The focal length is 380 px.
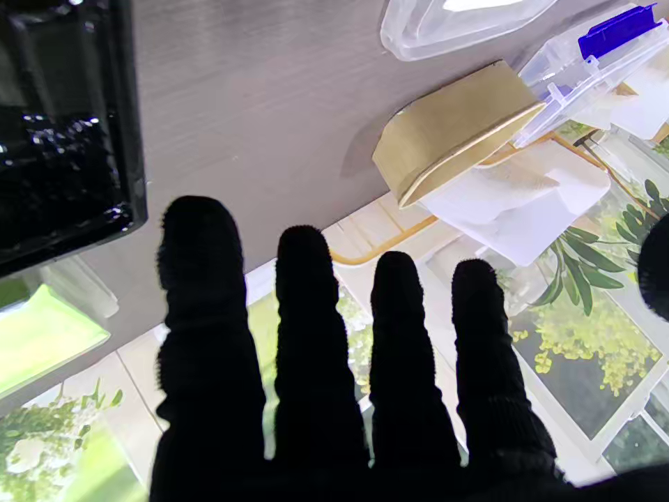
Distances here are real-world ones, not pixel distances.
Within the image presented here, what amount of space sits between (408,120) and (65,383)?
0.465 meters

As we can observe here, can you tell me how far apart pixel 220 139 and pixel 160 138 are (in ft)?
0.108

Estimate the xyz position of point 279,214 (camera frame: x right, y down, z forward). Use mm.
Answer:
(-51, -35, 375)

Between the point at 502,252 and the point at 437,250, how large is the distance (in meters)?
0.093

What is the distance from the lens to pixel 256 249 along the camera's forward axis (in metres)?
0.438

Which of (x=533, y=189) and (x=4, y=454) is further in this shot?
(x=533, y=189)

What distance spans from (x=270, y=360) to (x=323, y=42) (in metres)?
0.381

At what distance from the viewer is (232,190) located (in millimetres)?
272

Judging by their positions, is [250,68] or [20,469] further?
[20,469]

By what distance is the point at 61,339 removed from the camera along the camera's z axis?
0.870 ft

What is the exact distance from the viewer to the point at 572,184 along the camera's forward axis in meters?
0.604

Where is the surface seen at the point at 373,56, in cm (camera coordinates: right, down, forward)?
(2.3, -11.5, 22.2)

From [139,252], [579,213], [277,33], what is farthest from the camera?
[579,213]

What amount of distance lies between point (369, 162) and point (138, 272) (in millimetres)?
235

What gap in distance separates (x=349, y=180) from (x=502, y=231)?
10.93 inches

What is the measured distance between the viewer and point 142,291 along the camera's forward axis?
342mm

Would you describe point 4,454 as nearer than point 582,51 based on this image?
No

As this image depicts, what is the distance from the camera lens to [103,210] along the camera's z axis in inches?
5.67

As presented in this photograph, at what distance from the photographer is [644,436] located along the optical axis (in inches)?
16.90

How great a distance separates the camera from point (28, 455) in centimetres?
44.5

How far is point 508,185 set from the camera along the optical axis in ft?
1.966

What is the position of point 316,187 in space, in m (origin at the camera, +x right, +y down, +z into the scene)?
(-0.015, -0.061, 0.370)

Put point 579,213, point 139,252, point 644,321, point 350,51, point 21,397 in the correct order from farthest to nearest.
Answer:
point 579,213
point 644,321
point 21,397
point 139,252
point 350,51
